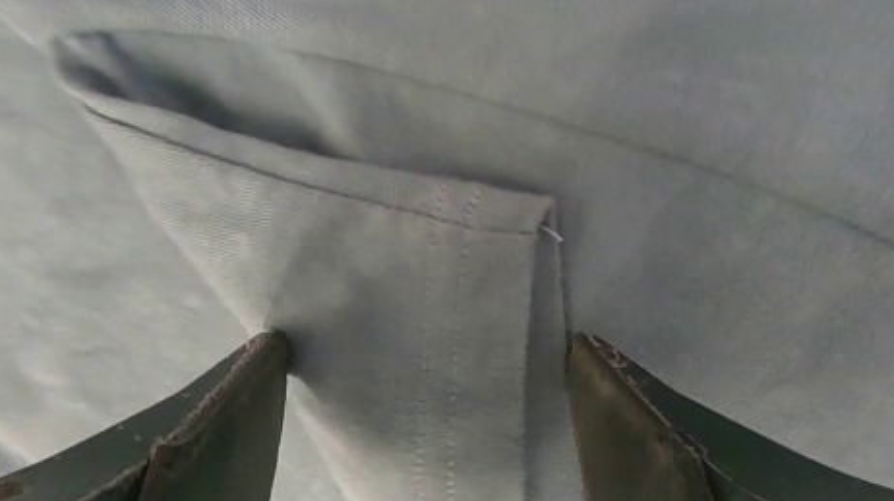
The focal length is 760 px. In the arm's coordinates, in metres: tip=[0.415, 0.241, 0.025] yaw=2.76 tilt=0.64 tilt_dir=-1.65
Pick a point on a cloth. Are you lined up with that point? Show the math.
Cloth: pixel (186, 66)
Where the gripper would land if lowered straight down: (432, 340)
Gap right in the image: about -0.053 m
Gap up in the image: about 0.055 m
Image right, in the arm's axes = (cos(yaw), sin(yaw)) = (cos(2.76), sin(2.76)) = (-0.928, 0.372)
Image up, in the arm's axes = (-sin(yaw), cos(yaw)) = (-0.372, -0.928)
Move = gap right * image right + gap up * image up = -0.053 * (-0.928, 0.372) + 0.055 * (-0.372, -0.928) = (0.029, -0.071) m
Goal = tip + move = (0.415, 0.241) + (0.029, -0.071) = (0.444, 0.170) m
Length of the move = sqrt(0.029^2 + (-0.071)^2) = 0.077 m
Lined up (within 0.02 m)? 0.077 >= 0.02, so no
